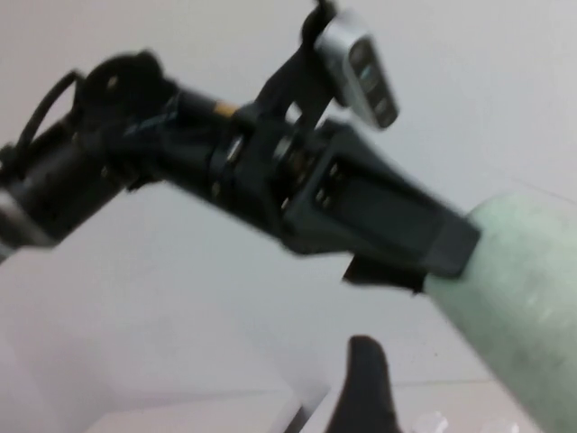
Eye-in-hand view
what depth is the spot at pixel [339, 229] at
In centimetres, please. That's 23.0 centimetres.
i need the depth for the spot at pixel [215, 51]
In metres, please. Looks like 0.727 metres.
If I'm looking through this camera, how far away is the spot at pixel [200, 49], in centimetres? It's 73.4 centimetres away.
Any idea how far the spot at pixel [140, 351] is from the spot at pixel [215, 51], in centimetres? My estimate is 59.4 centimetres.
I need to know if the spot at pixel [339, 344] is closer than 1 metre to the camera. yes
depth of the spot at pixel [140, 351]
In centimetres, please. I'd say 104.4 centimetres.
